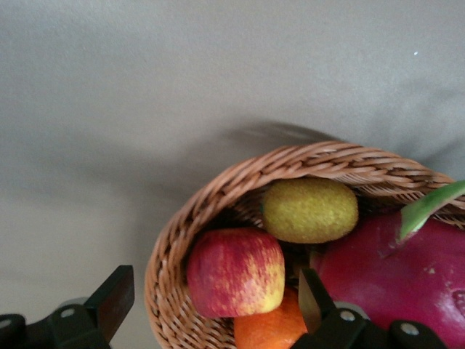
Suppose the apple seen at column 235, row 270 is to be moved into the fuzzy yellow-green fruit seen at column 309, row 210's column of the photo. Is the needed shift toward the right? yes
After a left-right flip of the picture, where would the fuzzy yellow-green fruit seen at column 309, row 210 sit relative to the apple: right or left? left
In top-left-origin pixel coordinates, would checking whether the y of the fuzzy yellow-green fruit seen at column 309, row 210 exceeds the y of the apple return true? no
